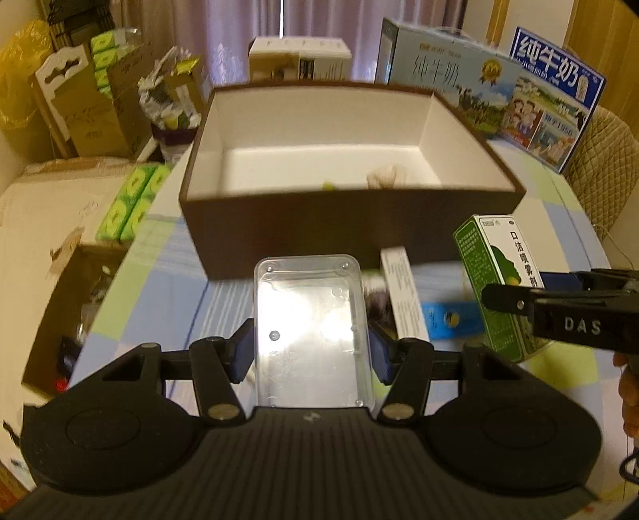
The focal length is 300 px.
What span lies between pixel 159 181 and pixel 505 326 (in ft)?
2.496

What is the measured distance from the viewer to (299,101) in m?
0.397

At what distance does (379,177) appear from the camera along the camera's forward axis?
0.358 metres

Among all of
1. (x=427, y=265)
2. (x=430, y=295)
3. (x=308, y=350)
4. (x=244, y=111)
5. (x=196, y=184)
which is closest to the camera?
(x=308, y=350)

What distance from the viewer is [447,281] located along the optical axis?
1.069 ft

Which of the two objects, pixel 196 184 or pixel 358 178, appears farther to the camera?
pixel 358 178

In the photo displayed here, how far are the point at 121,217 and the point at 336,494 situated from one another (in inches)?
28.81

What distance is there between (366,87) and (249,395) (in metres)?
0.422

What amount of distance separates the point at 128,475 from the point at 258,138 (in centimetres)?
46.2

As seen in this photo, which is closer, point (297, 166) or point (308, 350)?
point (308, 350)

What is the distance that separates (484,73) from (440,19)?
918 millimetres

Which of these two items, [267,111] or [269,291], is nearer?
[269,291]

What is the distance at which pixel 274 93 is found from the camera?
380 mm

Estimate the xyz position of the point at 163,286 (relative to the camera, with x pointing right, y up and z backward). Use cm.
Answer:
(-16.4, -3.5, -29.9)

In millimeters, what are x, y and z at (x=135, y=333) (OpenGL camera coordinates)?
(-182, -82, -261)

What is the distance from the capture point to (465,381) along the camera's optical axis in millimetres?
68

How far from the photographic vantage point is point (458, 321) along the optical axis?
28.9 cm

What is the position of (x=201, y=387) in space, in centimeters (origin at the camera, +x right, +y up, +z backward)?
(-2.9, -3.5, -7.0)

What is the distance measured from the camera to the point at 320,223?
0.837 ft

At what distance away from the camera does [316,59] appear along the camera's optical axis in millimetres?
438

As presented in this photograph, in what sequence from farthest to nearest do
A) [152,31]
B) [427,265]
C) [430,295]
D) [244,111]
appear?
1. [152,31]
2. [244,111]
3. [427,265]
4. [430,295]

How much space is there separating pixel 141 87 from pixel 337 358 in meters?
1.099

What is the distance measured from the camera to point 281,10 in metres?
1.031
